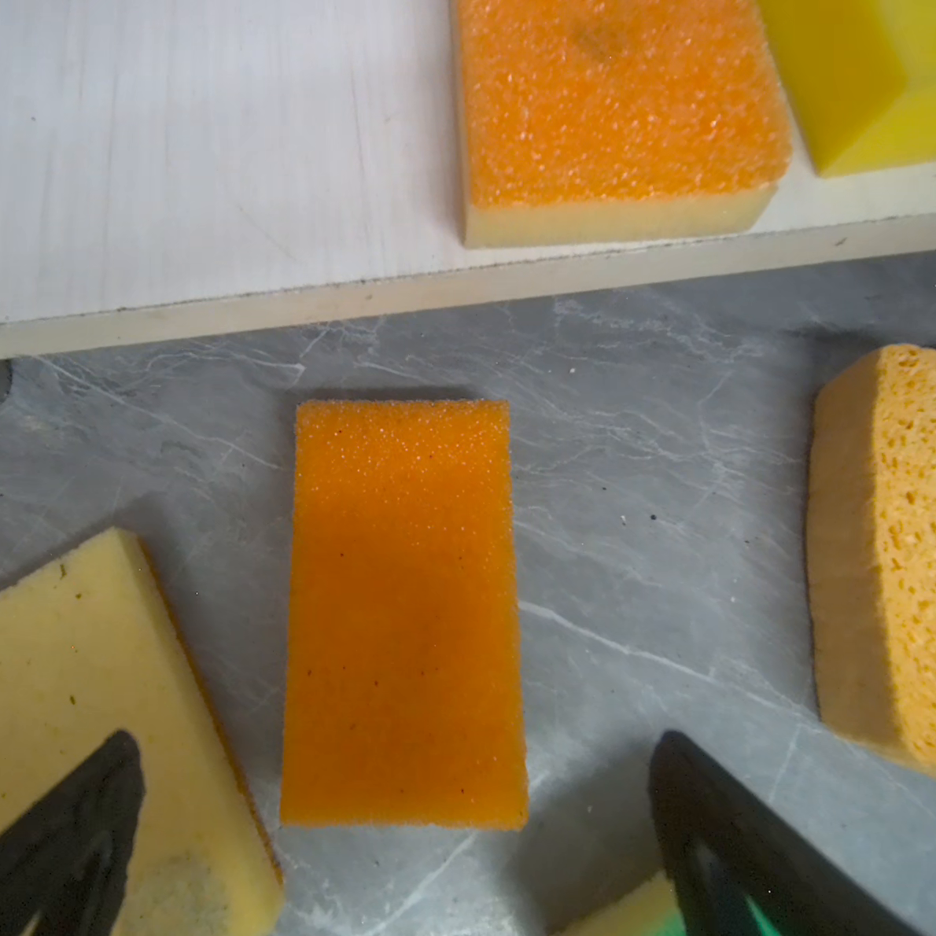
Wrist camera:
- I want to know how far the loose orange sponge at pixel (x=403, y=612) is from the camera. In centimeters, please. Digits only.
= 15.6
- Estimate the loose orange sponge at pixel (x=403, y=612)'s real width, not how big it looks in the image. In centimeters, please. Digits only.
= 6.8
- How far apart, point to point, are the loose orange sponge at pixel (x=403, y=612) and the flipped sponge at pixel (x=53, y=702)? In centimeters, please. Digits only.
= 10.3
